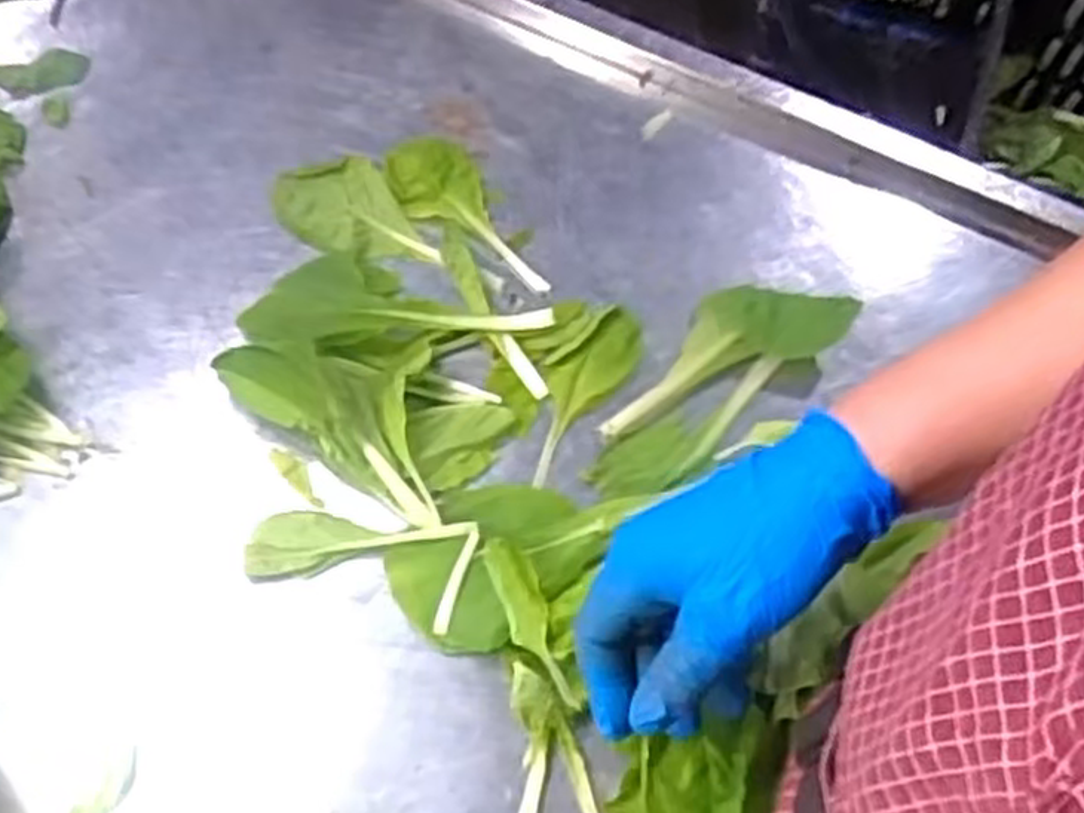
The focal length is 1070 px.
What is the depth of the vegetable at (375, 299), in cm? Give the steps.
Opposite edges: (238, 324), (550, 308)
Actual size ≈ 17.3 cm
Size in the image = √((550 − 238)² + (324 − 308)²) = 312 px
Distance from the camera = focal length × actual size / size in the image = 1070 × 17.3 / 312 = 59.3 cm
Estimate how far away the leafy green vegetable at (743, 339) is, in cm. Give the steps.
Opposite edges: (600, 426), (852, 322)
Actual size ≈ 14.6 cm
Size in the image = √((852 − 600)² + (426 − 322)²) = 273 px
Distance from the camera = focal length × actual size / size in the image = 1070 × 14.6 / 273 = 57.2 cm
